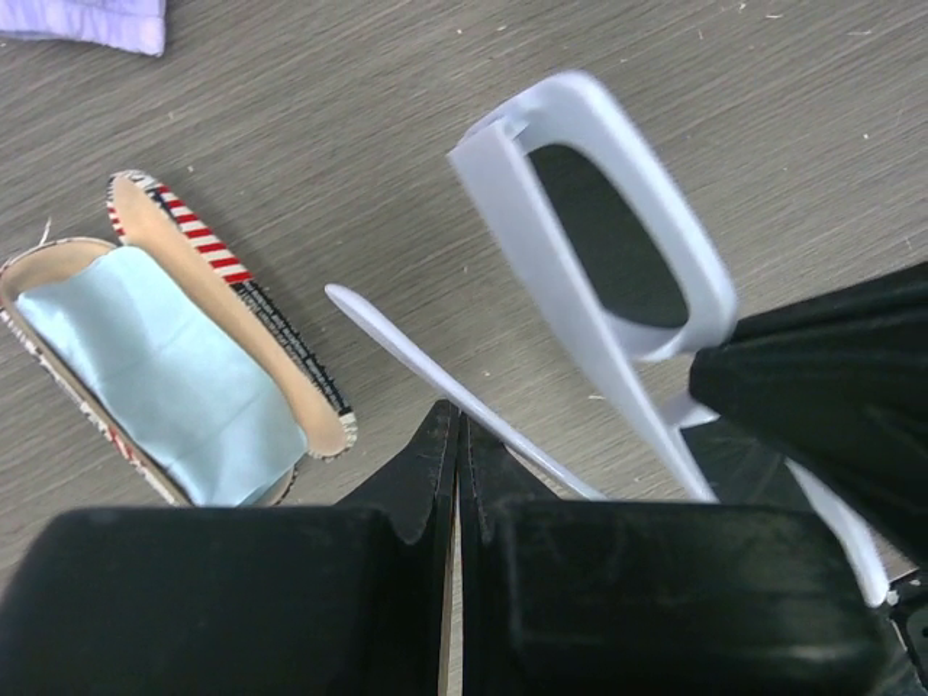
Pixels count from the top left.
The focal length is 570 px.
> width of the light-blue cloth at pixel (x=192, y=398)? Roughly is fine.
6 centimetres.
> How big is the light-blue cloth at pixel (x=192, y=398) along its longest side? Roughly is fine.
13 centimetres.
